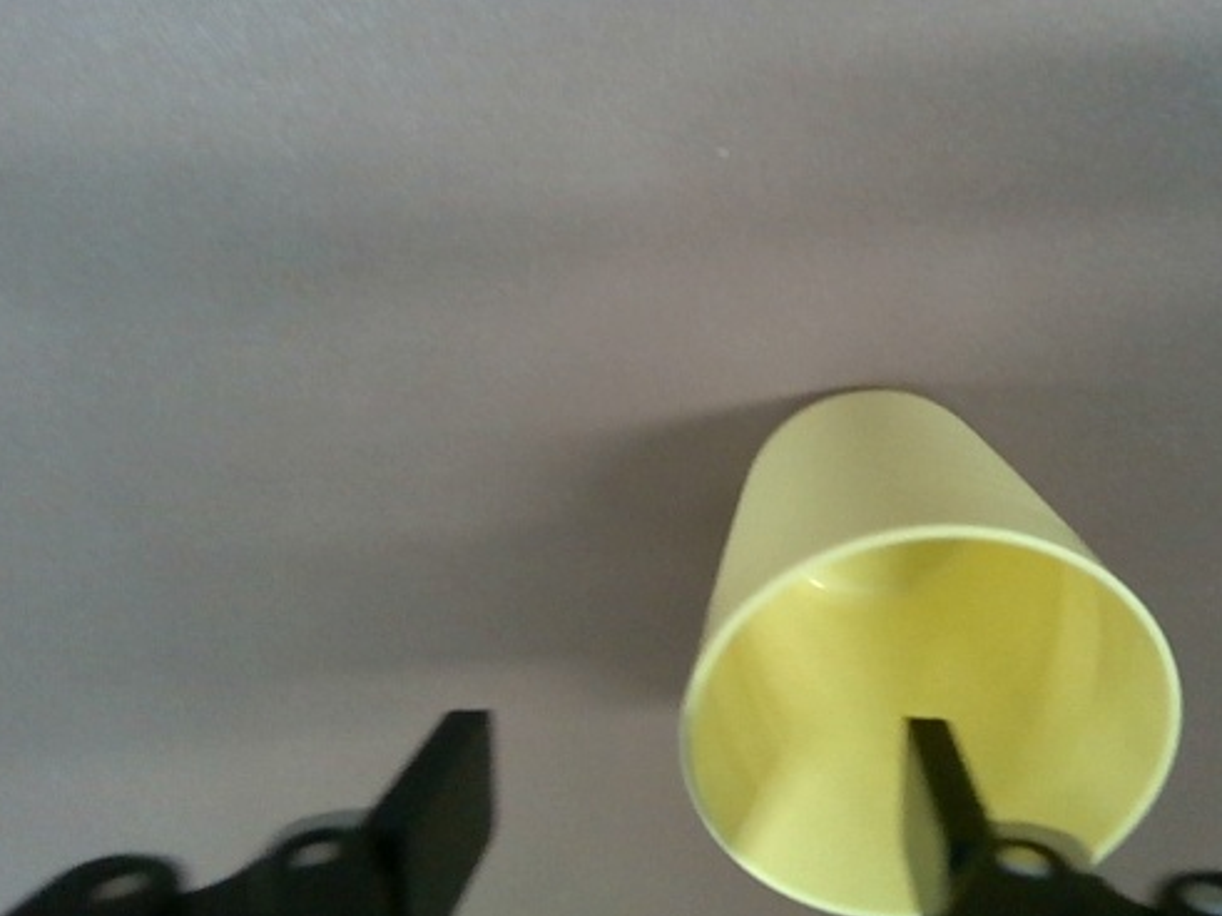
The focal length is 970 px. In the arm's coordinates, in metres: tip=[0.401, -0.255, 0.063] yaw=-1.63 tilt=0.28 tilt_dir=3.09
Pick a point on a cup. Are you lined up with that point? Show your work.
Cup: at (902, 583)
Spot straight below the gripper: (711, 583)
Offset right in the picture ≈ 0.045 m
Offset up in the picture ≈ 0.002 m
Picture right, in the arm's axes = (cos(yaw), sin(yaw)) = (cos(-1.63), sin(-1.63)) = (-0.059, -0.998)
Picture up, in the arm's axes = (-sin(yaw), cos(yaw)) = (0.998, -0.059)
Move = offset right × picture right + offset up × picture up = 0.045 × (-0.059, -0.998) + 0.002 × (0.998, -0.059) = (-0.001, -0.045) m
Target = tip + move = (0.401, -0.255) + (-0.001, -0.045) = (0.400, -0.300) m
Length of the move = √((-0.001)² + (-0.045)²) = 0.045 m
Lined up (within 0.02 m)? 0.045 ≥ 0.02, so no
